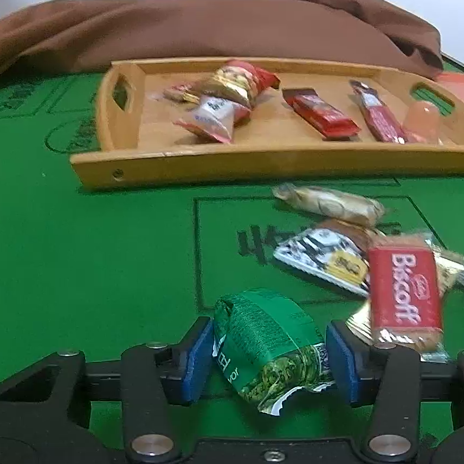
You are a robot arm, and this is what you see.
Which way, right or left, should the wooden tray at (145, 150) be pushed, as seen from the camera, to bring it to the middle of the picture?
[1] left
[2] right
2
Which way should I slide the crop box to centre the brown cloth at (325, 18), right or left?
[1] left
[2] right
2
